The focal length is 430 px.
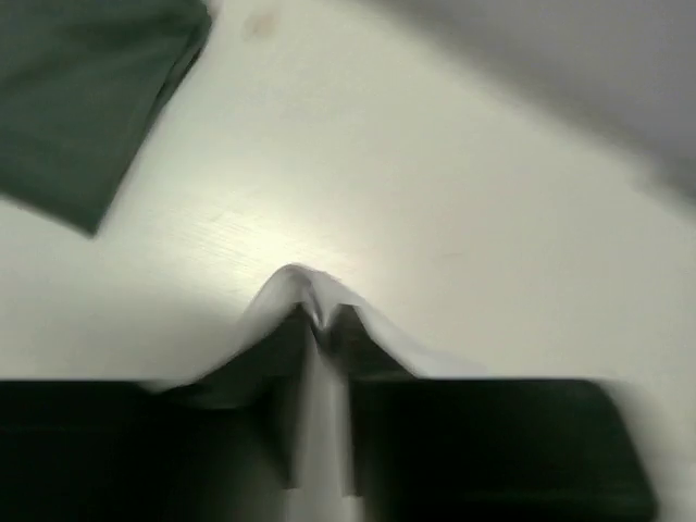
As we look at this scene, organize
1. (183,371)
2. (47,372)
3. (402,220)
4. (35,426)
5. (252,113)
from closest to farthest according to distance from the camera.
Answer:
(35,426) → (183,371) → (47,372) → (252,113) → (402,220)

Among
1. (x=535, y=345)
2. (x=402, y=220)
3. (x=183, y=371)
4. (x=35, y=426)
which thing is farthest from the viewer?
(x=535, y=345)

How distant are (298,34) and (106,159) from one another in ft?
0.614

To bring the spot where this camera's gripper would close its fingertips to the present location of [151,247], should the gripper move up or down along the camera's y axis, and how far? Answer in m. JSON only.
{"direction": "up", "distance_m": 0.030}

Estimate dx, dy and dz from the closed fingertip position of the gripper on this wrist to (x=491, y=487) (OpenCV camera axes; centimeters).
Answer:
(2.1, 0.6, -10.5)

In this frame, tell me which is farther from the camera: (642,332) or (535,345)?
(642,332)

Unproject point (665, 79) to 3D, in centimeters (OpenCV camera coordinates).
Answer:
(29.6, -16.9, 38.5)

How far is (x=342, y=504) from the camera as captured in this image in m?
0.346

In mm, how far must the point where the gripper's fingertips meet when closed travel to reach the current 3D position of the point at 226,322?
203

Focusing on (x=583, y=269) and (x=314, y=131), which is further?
(x=583, y=269)

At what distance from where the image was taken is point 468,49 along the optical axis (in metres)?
0.403

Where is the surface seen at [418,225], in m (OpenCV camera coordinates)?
(0.069, -0.035, 0.378)

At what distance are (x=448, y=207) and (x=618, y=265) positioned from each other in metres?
0.203

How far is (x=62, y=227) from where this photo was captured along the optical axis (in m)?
0.305

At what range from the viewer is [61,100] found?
28.0cm

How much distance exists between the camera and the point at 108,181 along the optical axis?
0.293 meters

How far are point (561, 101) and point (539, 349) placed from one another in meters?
0.252

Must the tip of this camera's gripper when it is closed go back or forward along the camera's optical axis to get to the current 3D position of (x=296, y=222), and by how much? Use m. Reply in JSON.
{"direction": "forward", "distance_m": 0.200}

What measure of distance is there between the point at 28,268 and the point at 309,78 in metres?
0.258

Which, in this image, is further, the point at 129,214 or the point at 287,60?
the point at 287,60

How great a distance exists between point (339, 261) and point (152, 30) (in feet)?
0.717

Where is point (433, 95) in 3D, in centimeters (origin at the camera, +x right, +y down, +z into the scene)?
(8.6, -15.5, 38.9)

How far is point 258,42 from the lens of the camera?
34.8 cm

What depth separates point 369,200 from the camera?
36.7 centimetres

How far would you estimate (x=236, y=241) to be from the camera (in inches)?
13.25

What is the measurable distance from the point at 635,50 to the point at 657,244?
0.203 meters

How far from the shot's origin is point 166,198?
324mm
